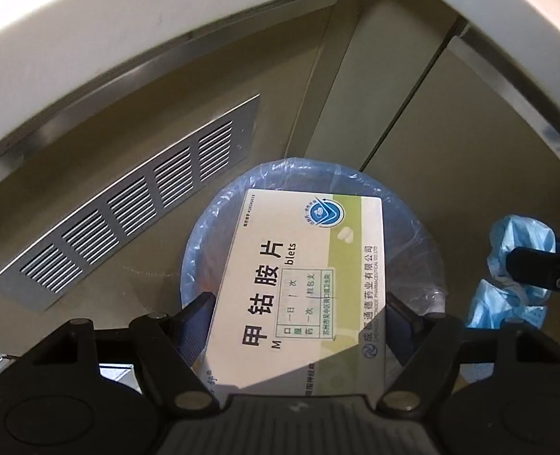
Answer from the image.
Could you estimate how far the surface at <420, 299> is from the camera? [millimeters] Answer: 325
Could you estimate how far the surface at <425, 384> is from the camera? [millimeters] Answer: 63
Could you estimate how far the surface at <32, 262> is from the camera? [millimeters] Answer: 181
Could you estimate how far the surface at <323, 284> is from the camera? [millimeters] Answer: 141
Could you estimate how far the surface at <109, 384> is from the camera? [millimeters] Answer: 64
